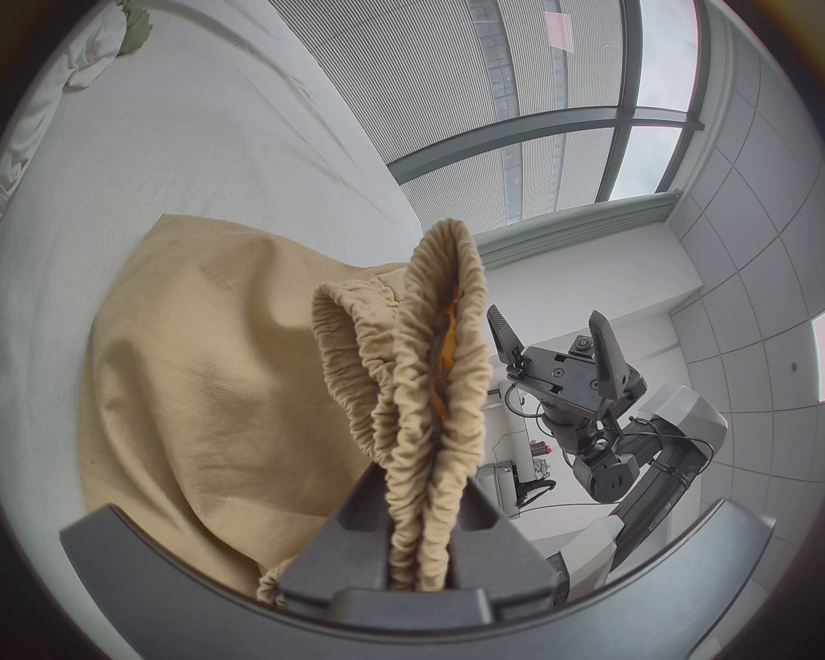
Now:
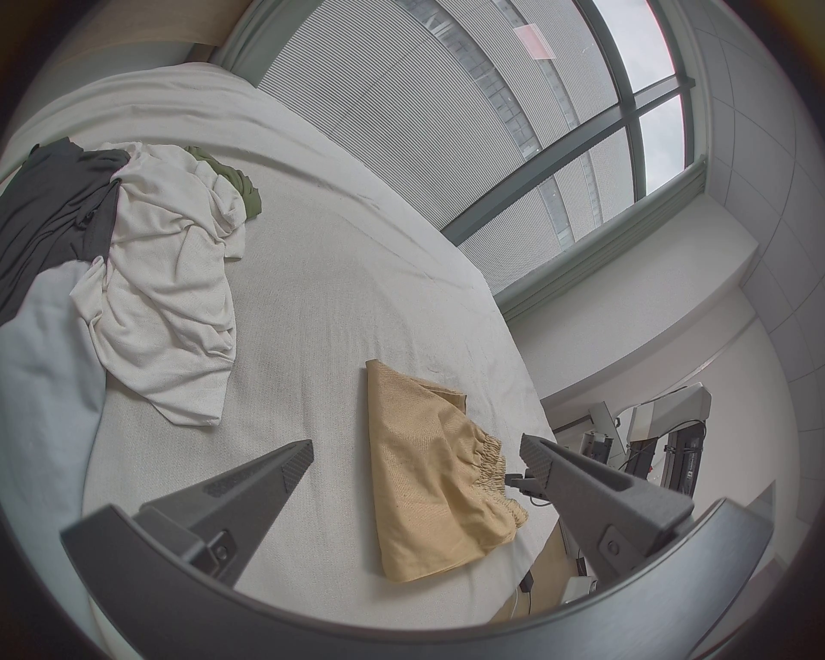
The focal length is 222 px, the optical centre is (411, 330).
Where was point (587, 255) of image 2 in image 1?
[530, 236]
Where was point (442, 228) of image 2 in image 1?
[389, 162]
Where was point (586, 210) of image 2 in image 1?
[543, 191]
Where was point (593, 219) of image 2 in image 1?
[546, 203]
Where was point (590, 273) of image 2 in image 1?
[527, 254]
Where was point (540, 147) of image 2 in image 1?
[518, 110]
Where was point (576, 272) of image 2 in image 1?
[514, 250]
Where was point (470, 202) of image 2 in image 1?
[425, 142]
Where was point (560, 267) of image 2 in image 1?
[500, 239]
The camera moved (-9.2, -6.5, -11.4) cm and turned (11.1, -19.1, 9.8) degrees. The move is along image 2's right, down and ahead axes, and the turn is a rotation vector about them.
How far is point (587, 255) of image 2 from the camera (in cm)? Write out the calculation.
In image 1: (530, 236)
Lens distortion: too large to triangulate
Depth by eye ≈ 143.4 cm
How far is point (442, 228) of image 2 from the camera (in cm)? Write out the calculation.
In image 1: (389, 162)
Lens distortion: too large to triangulate
Depth by eye ≈ 139.9 cm
